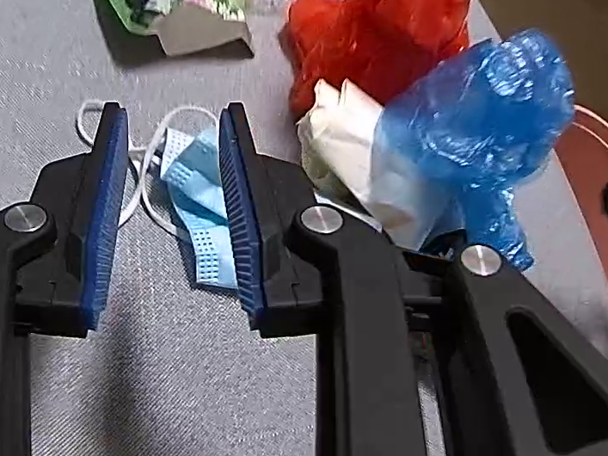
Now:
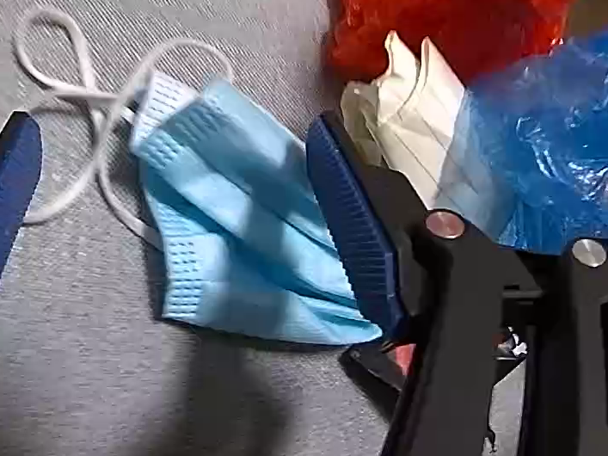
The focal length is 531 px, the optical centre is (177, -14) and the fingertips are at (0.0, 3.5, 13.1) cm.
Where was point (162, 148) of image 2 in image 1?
[179, 173]
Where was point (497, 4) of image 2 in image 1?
[403, 44]
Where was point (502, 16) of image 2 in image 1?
[411, 51]
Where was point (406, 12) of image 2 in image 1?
[336, 63]
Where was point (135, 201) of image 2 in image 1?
[168, 213]
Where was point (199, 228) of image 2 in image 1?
[211, 223]
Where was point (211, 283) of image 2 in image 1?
[225, 257]
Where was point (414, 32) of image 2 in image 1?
[345, 75]
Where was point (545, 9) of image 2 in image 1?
[425, 42]
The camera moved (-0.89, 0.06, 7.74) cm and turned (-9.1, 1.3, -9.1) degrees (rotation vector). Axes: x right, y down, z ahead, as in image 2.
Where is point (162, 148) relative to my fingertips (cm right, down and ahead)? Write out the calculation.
In image 1: (179, 173)
Lens distortion: too large to triangulate
Estimated depth: about 11.9 cm
Right of the camera: about -0.3 cm
Down from the camera: about 3.8 cm
Offset = (right, down, depth) - fingertips = (-0.3, 3.8, 11.9) - (0.0, 3.5, 13.1) = (-0.3, 0.3, -1.2) cm
Would the fingertips close on that exact spot? yes
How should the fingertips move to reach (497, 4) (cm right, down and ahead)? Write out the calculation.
In image 1: (403, 44)
Lens distortion: too large to triangulate
Estimated depth: about 13.6 cm
Right of the camera: about 9.5 cm
Down from the camera: about 0.6 cm
Offset = (right, down, depth) - fingertips = (9.5, 0.6, 13.6) - (0.0, 3.5, 13.1) = (9.5, -2.9, 0.5) cm
Would the fingertips close on that exact spot? no
